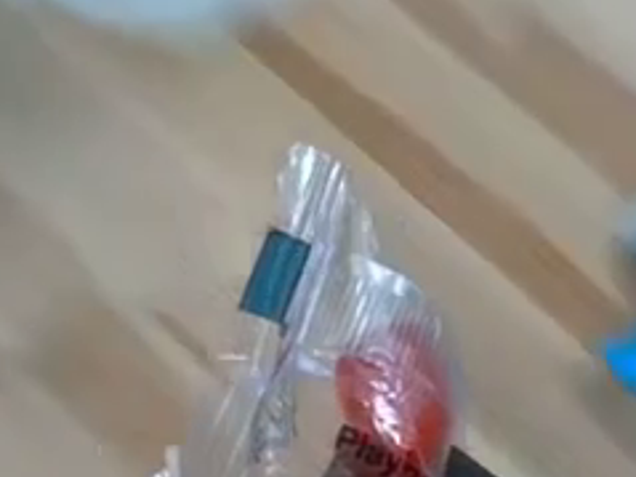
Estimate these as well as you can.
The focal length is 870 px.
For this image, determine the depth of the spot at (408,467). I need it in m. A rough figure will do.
roughly 0.09 m
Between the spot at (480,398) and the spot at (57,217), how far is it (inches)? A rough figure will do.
roughly 6 in
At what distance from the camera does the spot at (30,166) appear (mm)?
roughly 311 mm
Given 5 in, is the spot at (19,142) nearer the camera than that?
no
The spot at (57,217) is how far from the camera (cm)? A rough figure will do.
roughly 31 cm
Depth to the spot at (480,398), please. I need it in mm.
roughly 280 mm
